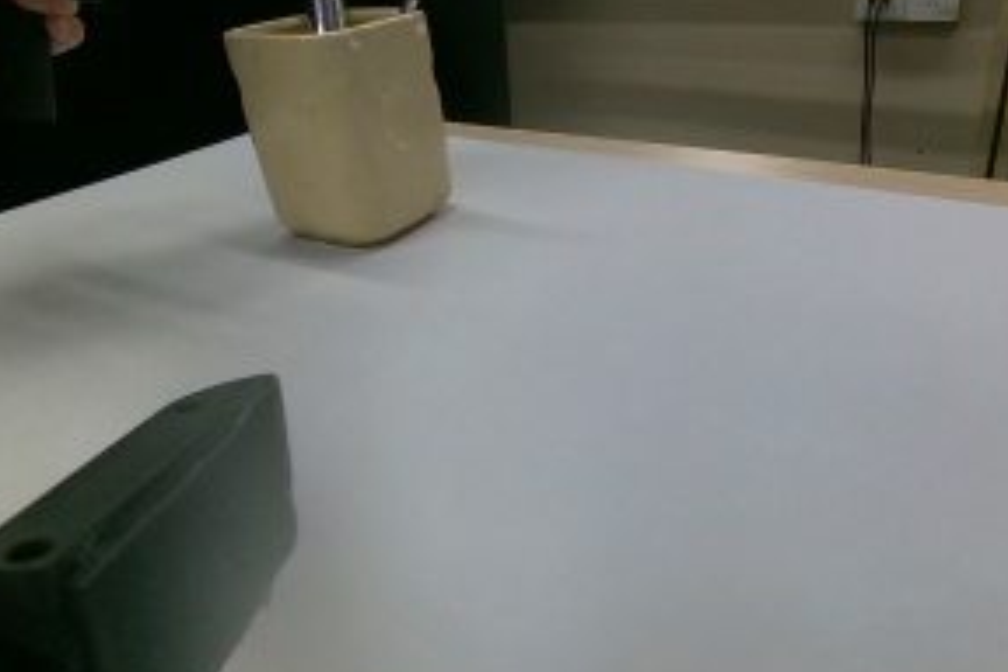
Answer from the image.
Can I get the width of the cup?
a) 0.148 m b) 0.097 m
Answer:
b) 0.097 m
